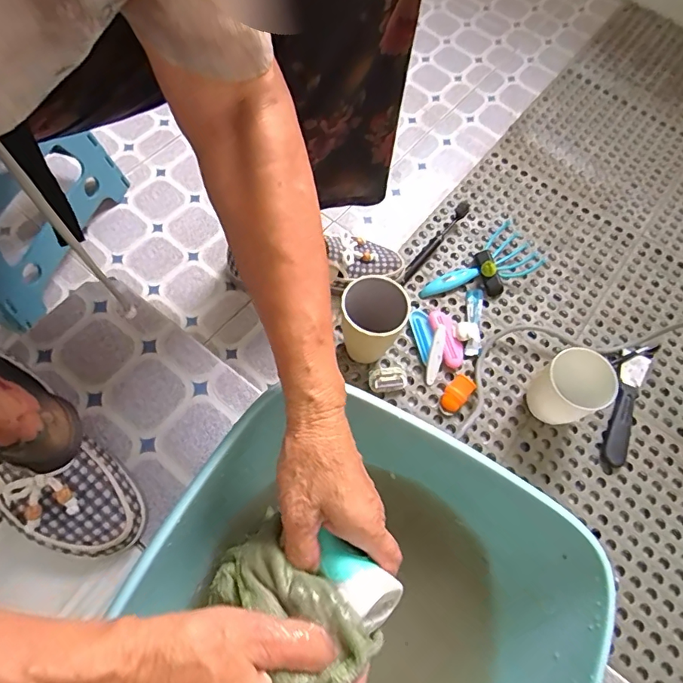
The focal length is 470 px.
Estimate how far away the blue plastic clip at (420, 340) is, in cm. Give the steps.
Edges: (411, 311), (427, 362)
True size: about 7.3 cm
Size in pixels = sqrt((427 - 411)^2 + (362 - 311)^2) = 53 px
Distance = focal length * true size / size in pixels = 470 * 7.3 / 53 = 64.7 cm
